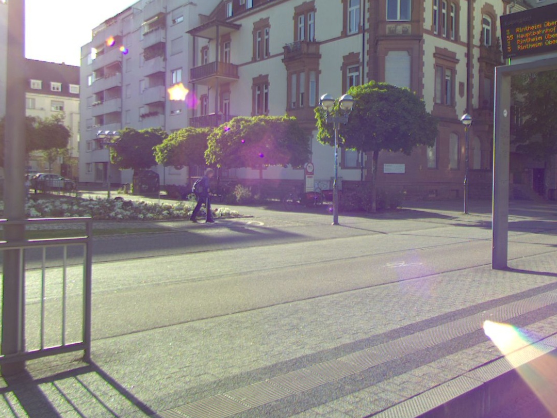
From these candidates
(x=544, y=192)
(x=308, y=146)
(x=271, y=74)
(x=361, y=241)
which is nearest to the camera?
(x=361, y=241)

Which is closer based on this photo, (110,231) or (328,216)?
(110,231)

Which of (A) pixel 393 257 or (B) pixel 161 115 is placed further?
(B) pixel 161 115

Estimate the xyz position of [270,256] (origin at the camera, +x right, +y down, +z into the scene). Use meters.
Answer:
(-0.14, 0.80, 9.15)

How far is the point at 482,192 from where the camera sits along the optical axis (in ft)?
103

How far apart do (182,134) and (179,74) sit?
672 inches

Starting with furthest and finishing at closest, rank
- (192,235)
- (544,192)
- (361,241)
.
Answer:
(544,192)
(192,235)
(361,241)

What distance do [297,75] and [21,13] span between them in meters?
31.2

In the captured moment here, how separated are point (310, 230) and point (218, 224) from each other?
2771 millimetres

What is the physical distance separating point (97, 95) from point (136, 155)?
3055 centimetres

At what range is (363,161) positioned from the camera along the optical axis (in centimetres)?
2974

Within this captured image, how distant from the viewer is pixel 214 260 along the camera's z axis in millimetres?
8634

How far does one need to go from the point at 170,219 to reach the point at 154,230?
3.16m

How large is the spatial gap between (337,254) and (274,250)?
1.57 metres

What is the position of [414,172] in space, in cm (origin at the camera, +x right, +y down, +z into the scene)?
(780, -203, 2904)

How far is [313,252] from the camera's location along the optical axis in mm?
9537

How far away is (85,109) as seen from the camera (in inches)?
2653

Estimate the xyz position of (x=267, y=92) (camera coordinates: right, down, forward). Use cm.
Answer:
(-74, -812, 3669)

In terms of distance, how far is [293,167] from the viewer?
3488 centimetres

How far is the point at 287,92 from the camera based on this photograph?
35.0 metres

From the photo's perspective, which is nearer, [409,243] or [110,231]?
[409,243]

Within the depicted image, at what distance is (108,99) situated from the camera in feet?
196

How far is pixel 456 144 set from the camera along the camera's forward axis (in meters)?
31.6
